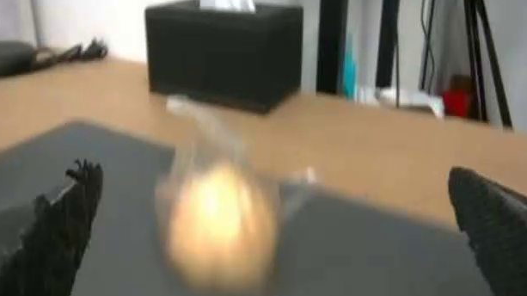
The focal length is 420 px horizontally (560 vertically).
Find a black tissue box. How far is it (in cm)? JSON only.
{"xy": [229, 58], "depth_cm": 56.2}
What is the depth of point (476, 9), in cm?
232.9
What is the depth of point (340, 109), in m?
0.58
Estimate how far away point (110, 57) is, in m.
0.83
